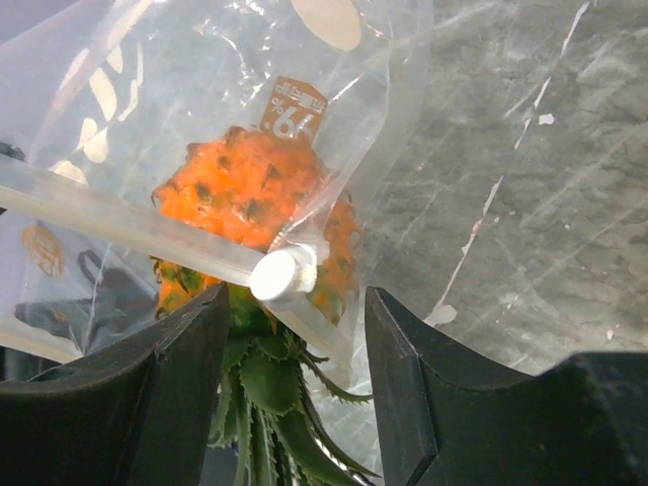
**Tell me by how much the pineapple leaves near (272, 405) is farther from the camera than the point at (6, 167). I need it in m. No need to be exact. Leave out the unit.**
0.05

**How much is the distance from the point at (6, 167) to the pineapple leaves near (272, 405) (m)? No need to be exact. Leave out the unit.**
0.12

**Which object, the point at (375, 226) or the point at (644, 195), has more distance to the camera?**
point at (375, 226)

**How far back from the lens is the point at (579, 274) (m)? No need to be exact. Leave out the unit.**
0.23

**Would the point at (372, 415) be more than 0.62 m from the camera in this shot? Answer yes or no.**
No

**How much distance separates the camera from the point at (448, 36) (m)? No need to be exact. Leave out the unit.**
0.28

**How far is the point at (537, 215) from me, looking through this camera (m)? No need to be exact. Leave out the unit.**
0.25

